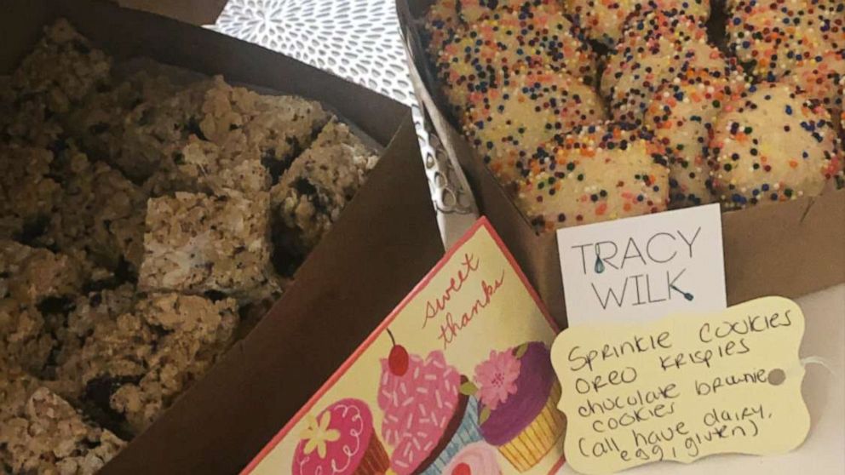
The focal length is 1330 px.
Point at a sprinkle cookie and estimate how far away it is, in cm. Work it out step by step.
Position in the image: (594, 178)
Edges: (518, 193), (666, 161)
Span in pixels = sqrt((666 - 518)**2 + (193 - 161)**2) = 151 px
Actual span ~ 6.2 cm
Depth = focal length * actual span / span in pixels = 1330 * 6.2 / 151 = 54.6 cm
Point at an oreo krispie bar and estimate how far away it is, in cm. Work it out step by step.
Position in the image: (149, 355)
Edges: (74, 396), (236, 304)
Span in pixels = sqrt((236 - 74)**2 + (396 - 304)**2) = 186 px
Actual span ~ 7.0 cm
Depth = focal length * actual span / span in pixels = 1330 * 7.0 / 186 = 50.1 cm
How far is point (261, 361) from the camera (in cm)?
49.0
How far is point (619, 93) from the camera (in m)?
0.599
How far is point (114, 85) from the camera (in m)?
0.597
